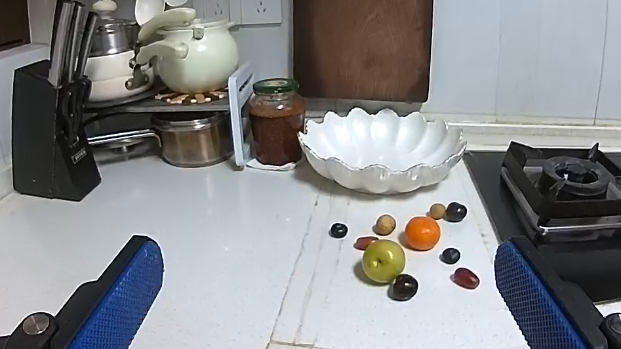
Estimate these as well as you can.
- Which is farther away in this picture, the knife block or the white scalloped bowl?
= white scalloped bowl
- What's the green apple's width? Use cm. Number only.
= 4.9
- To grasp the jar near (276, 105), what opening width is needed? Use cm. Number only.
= 9.5
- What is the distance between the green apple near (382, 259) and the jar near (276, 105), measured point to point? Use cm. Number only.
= 36.2
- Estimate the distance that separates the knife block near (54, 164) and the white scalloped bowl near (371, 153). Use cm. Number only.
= 57.0
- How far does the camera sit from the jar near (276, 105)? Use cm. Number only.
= 69.1
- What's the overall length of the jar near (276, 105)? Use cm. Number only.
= 15.5
